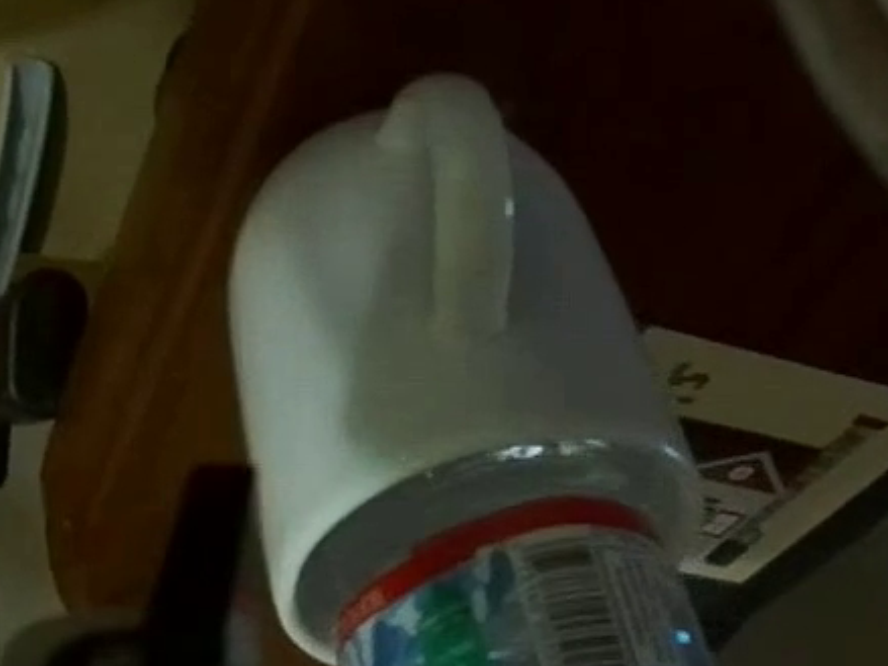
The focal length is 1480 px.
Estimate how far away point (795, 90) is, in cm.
33.7
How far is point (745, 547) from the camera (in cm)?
49.8
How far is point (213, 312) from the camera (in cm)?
35.9
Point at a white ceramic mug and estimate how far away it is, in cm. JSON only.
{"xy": [435, 337], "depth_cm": 25.8}
